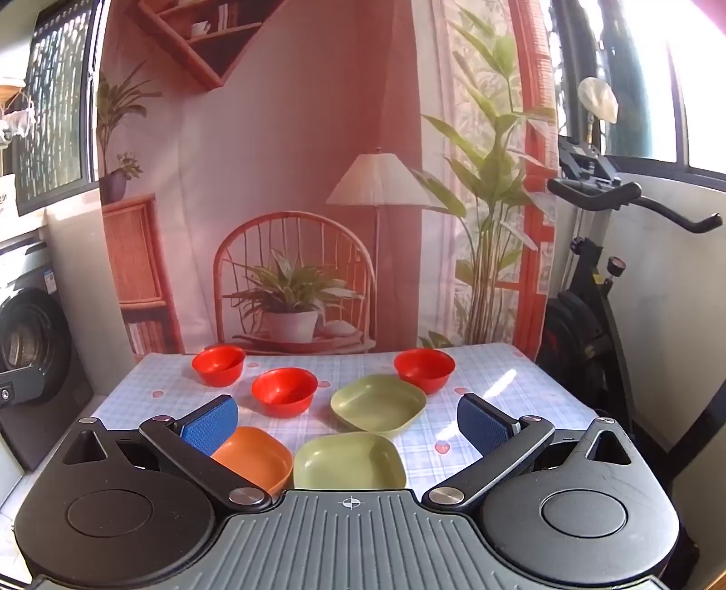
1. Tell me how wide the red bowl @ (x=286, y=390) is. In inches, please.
around 4.5 in
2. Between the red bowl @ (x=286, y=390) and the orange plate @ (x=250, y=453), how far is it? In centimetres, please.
around 16.7 cm
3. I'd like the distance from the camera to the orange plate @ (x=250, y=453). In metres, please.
around 0.483 m
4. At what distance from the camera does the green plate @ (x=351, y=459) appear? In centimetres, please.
around 47.5 cm
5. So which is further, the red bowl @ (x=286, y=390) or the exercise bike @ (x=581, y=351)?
the exercise bike
